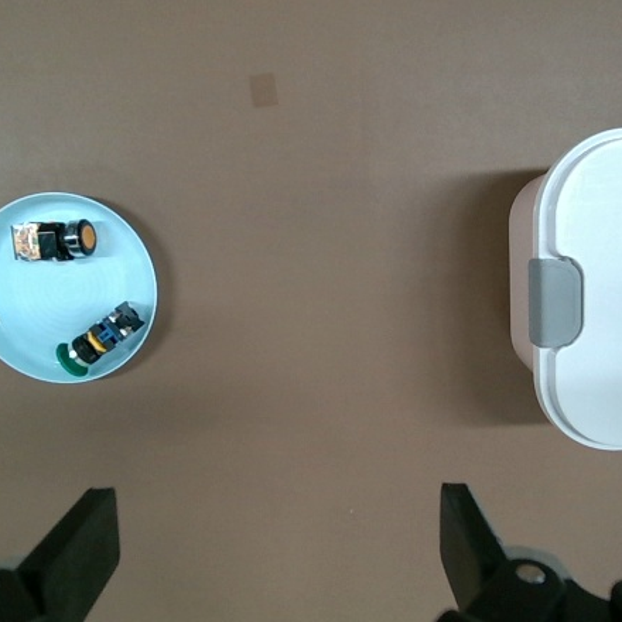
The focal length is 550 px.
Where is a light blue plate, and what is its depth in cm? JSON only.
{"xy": [27, 307], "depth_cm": 54.0}
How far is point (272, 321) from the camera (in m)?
0.548
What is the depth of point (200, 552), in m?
0.583
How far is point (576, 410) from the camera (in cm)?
39.8
